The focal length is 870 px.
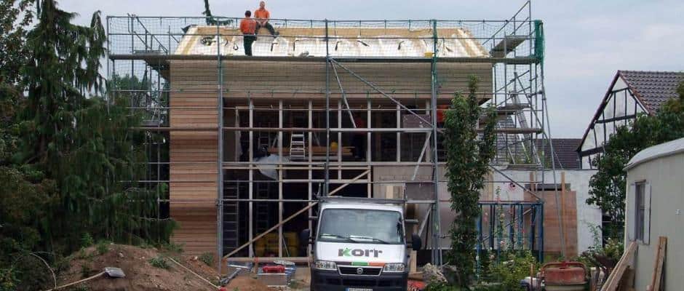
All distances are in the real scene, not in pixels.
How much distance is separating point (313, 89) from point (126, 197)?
600 centimetres

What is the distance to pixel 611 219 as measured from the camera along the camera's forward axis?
21141 millimetres

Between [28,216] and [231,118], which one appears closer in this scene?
[28,216]

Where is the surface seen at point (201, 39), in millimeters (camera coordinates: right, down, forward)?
(-3738, -2825, 23297)

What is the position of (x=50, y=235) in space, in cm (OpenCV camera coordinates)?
(-564, 174, 1691)

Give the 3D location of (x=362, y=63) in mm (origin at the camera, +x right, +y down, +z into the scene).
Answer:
(515, -2108, 22484)

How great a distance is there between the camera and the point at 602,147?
31406 mm

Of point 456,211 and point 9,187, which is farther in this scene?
point 456,211

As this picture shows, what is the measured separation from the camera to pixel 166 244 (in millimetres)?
20141

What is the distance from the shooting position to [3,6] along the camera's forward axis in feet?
57.2

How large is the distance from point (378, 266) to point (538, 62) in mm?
8906

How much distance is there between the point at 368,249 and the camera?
15977mm

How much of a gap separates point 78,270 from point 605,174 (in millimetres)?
12078

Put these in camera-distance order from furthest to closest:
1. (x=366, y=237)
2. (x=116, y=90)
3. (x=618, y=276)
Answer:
1. (x=116, y=90)
2. (x=366, y=237)
3. (x=618, y=276)

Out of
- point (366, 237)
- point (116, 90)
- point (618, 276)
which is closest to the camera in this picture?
point (618, 276)

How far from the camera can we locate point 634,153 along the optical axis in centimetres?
2025

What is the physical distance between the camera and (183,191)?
72.1ft

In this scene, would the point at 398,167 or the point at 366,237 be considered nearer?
the point at 366,237

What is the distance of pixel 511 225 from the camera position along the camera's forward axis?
21.2 metres

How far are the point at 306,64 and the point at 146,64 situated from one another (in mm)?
4131

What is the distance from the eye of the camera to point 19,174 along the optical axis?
49.9 ft

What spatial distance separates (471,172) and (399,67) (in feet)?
16.1

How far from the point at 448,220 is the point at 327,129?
12.7 ft
